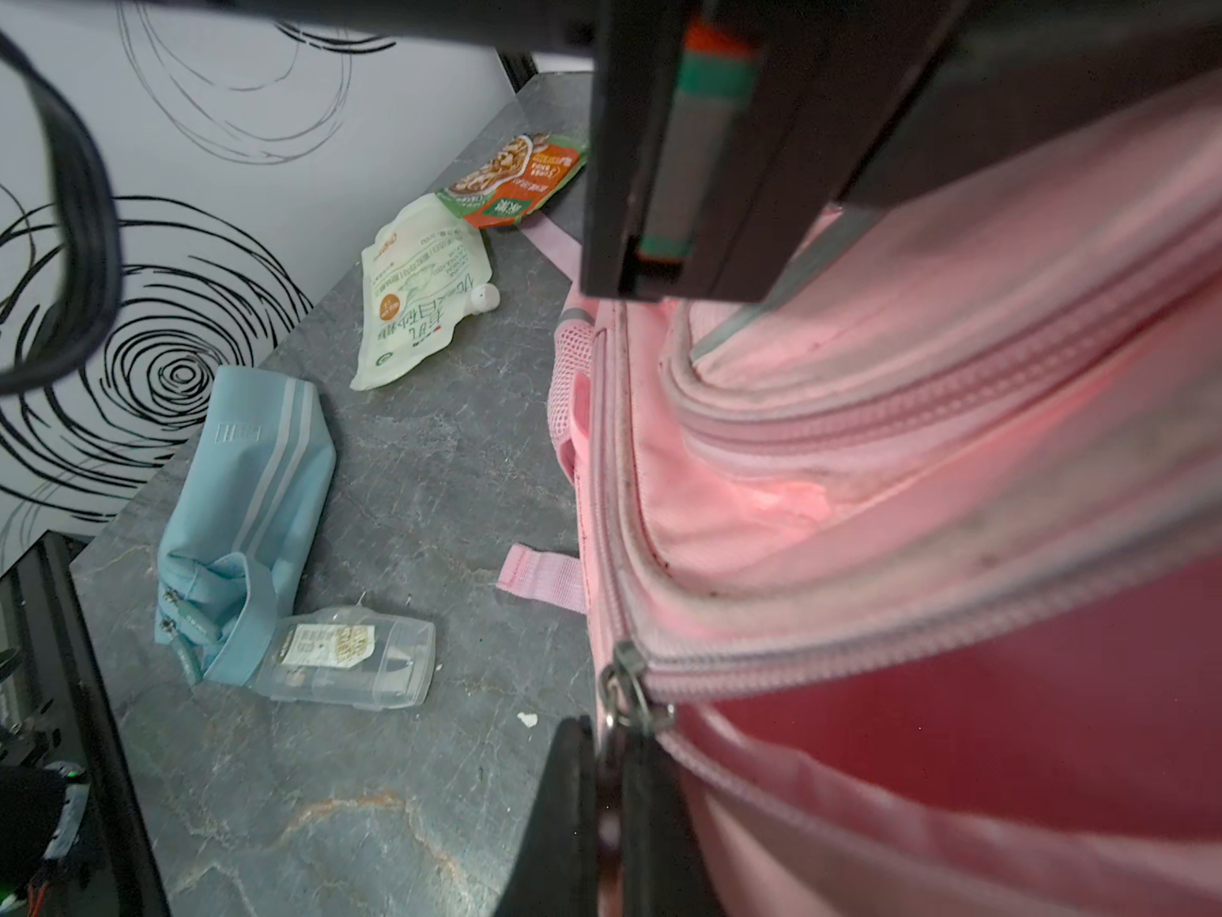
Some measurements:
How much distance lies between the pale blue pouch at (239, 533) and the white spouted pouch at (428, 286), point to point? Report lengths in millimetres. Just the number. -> 255
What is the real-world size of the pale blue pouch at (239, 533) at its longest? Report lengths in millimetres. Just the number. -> 232
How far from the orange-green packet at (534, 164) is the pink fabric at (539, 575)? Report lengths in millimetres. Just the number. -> 389
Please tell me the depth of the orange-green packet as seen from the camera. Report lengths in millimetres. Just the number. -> 517
